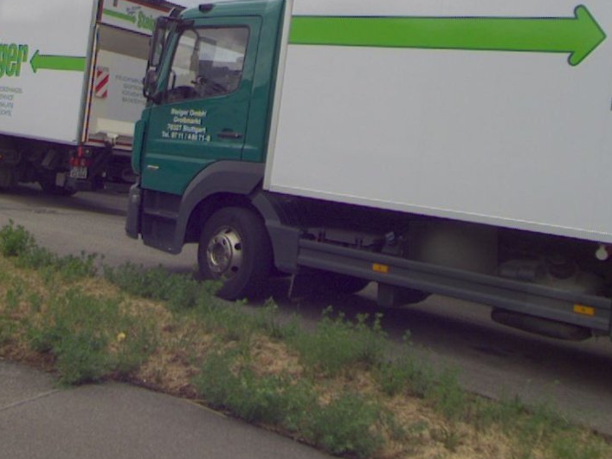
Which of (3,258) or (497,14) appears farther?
(3,258)

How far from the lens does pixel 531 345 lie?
7875 millimetres

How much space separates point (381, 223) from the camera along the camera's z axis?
7.38m

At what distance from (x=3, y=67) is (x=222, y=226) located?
9008mm

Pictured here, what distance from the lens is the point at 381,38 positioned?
6.47 metres

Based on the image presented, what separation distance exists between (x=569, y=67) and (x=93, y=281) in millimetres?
3774

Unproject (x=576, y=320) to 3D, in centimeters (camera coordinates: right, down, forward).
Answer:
(173, 55, 594)

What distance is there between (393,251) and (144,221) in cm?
257

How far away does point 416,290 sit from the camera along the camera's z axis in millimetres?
6556

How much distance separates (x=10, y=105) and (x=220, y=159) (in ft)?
28.0

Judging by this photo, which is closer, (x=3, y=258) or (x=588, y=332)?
(x=588, y=332)

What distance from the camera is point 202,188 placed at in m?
7.52

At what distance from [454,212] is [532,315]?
829mm

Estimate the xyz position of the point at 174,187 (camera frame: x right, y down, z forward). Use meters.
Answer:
(-1.20, -0.37, 7.68)

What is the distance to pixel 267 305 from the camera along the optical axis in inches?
291

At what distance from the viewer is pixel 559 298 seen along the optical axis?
599 cm

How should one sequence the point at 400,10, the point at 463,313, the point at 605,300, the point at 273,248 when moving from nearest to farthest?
the point at 605,300
the point at 400,10
the point at 273,248
the point at 463,313

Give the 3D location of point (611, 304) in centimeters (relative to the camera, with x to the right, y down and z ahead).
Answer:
(190, 44, 578)

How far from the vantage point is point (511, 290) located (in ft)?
20.3

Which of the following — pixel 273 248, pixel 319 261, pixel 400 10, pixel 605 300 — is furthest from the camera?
pixel 273 248

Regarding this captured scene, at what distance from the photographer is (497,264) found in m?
6.92

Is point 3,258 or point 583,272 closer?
point 583,272

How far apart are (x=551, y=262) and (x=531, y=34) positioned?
5.14 feet
